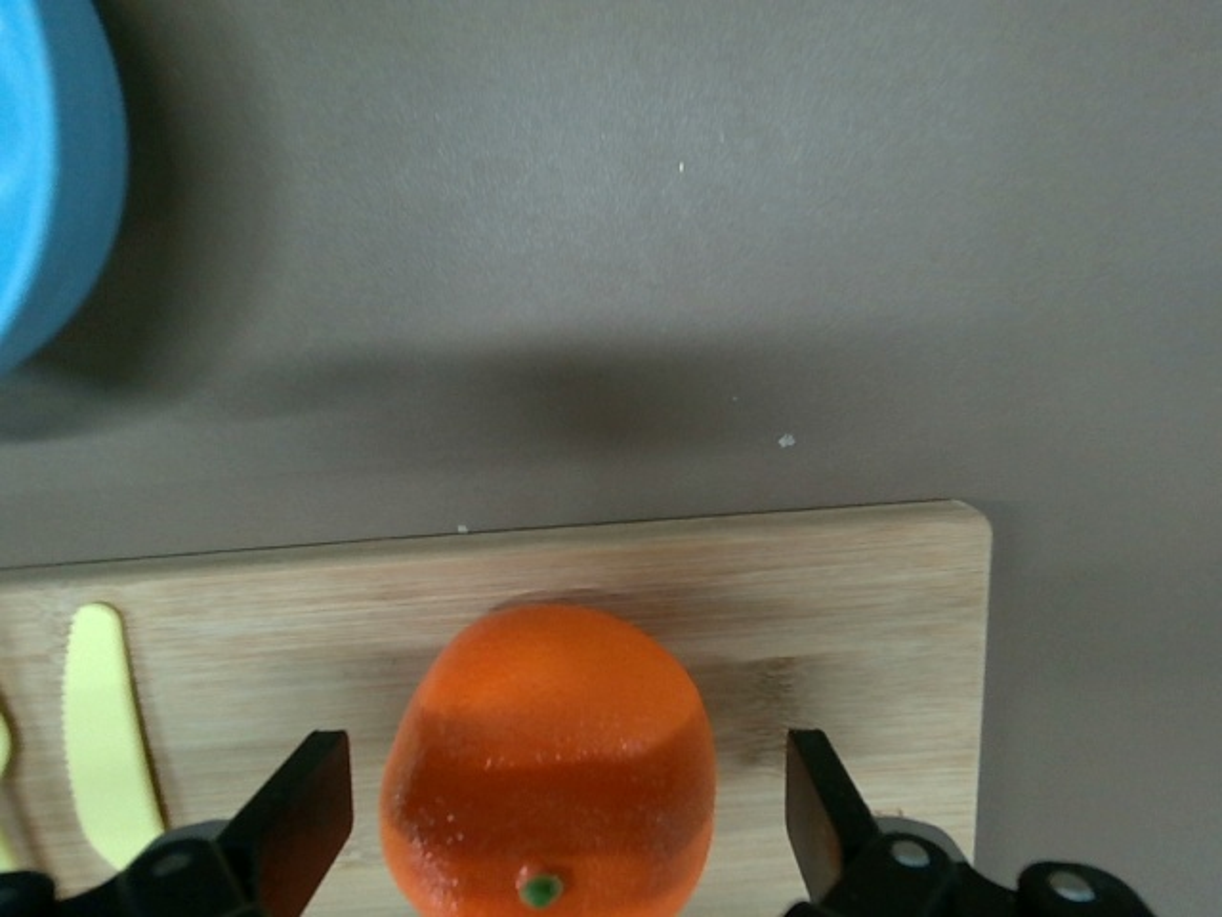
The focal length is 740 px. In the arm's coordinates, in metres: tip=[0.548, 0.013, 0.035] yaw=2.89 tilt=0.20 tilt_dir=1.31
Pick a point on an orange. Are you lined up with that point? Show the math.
Orange: pixel (548, 784)
Going straight down, the gripper lands at: (570, 746)
Error right in the picture ~ -0.003 m
Error up in the picture ~ 0.008 m (measured in the arm's xy plane; from this camera angle, the point appears below the landing spot)
Picture right, in the arm's axes = (cos(yaw), sin(yaw)) = (cos(2.89), sin(2.89)) = (-0.969, 0.249)
Picture up, in the arm's axes = (-sin(yaw), cos(yaw)) = (-0.249, -0.969)
Move = error right * picture right + error up * picture up = -0.003 * (-0.969, 0.249) + 0.008 * (-0.249, -0.969) = (0.001, -0.008) m
New position = tip + move = (0.548, 0.013) + (0.001, -0.008) = (0.549, 0.005) m
Distance to move = sqrt(0.001**2 + (-0.008)**2) = 0.008 m
Lined up (within 0.02 m)? 0.008 < 0.02, so yes
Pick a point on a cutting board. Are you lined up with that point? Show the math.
Cutting board: pixel (829, 619)
Going straight down, the gripper lands at: (570, 746)
Error right in the picture ~ 0.065 m
Error up in the picture ~ 0.014 m
Picture right, in the arm's axes = (cos(yaw), sin(yaw)) = (cos(2.89), sin(2.89)) = (-0.969, 0.249)
Picture up, in the arm's axes = (-sin(yaw), cos(yaw)) = (-0.249, -0.969)
Move = error right * picture right + error up * picture up = 0.065 * (-0.969, 0.249) + 0.014 * (-0.249, -0.969) = (-0.066, 0.003) m
New position = tip + move = (0.548, 0.013) + (-0.066, 0.003) = (0.482, 0.016) m
Distance to move = sqrt((-0.066)**2 + 0.003**2) = 0.066 m
Lined up (within 0.02 m)? 0.066 >= 0.02, so no
